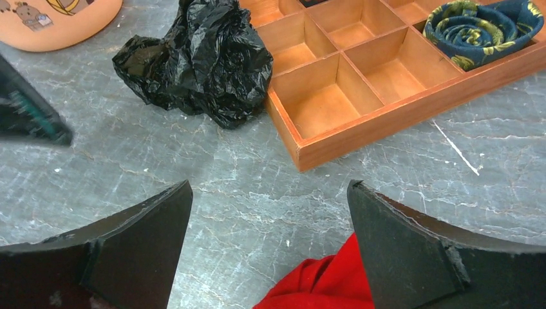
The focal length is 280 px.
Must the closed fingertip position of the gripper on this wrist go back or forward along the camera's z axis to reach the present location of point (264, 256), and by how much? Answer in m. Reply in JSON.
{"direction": "forward", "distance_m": 0.089}

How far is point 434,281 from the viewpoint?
70 millimetres

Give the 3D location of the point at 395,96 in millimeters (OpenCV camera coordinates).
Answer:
(136, -64, 304)

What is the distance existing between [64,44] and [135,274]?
46.1 cm

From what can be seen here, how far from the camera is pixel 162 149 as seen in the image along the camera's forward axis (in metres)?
0.307

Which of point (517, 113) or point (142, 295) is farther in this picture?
point (517, 113)

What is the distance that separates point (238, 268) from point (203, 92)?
15.9 centimetres

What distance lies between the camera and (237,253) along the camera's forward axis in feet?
0.793

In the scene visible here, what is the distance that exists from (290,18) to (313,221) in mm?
235

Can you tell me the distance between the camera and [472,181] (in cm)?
25.2

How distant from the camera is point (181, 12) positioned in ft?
0.841

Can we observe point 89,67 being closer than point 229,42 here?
No

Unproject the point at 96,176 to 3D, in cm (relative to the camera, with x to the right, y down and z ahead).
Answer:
(-18.8, 2.2, 29.8)

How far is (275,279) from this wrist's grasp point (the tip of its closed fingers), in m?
0.116

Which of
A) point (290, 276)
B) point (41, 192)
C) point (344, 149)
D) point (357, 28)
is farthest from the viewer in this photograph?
point (357, 28)

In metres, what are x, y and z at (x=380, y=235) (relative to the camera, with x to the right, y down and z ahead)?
(0.041, 0.030, 0.105)

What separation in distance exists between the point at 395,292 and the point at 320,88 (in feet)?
0.841

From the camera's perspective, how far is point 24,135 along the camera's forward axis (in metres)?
0.173

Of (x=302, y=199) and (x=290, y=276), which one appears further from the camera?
(x=302, y=199)

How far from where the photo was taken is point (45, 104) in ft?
0.585

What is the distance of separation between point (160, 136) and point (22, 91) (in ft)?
0.496

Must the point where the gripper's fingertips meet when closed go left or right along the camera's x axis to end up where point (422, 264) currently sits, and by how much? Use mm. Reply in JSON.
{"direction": "right", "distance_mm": 43}

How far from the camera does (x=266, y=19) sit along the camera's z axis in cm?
39.5

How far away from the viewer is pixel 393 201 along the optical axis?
110 mm

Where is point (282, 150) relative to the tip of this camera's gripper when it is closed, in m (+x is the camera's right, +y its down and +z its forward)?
(0.013, -0.022, 0.140)

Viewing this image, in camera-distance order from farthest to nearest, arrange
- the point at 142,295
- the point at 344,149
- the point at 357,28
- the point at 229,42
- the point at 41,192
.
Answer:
1. the point at 357,28
2. the point at 41,192
3. the point at 344,149
4. the point at 229,42
5. the point at 142,295

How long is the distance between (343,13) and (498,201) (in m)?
0.267
